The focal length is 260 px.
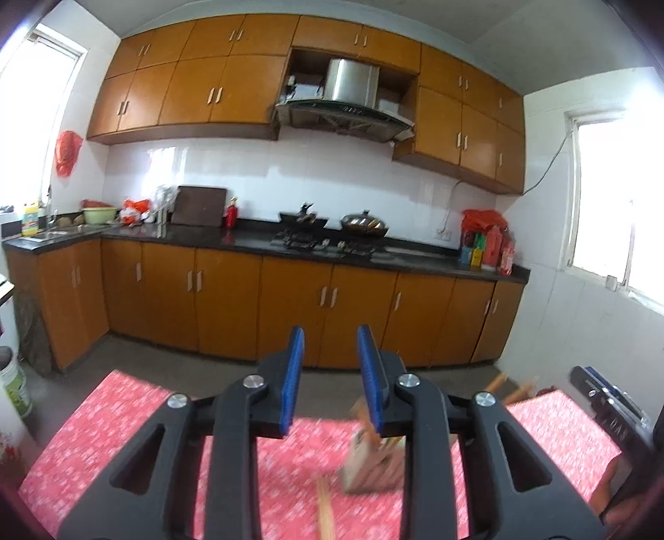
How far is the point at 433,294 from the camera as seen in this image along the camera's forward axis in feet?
4.932

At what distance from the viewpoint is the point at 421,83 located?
53.11 inches

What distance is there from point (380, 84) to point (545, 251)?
1.820m

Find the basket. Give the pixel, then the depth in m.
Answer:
(373, 470), 0.246 m

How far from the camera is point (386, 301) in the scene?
4.836 feet

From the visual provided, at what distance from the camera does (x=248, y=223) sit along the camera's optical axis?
5.853 ft

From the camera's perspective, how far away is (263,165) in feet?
5.662

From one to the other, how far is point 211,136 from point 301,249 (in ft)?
3.866

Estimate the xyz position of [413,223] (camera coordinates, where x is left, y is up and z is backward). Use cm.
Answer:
(-66.6, 38.5, -196.6)

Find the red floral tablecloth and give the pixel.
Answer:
[124,419]

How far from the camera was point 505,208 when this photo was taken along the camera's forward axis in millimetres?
1886

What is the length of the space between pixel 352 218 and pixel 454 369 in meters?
1.382

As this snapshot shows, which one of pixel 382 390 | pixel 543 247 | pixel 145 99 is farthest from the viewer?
pixel 543 247

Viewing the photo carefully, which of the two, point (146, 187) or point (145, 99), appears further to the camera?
point (146, 187)

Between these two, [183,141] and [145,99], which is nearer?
[145,99]

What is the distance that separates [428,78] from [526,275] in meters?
1.664

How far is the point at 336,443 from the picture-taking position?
0.372 metres

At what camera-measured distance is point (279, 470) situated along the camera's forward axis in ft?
0.978

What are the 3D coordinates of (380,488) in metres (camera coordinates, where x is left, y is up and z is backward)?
(-0.072, -0.317, -0.266)
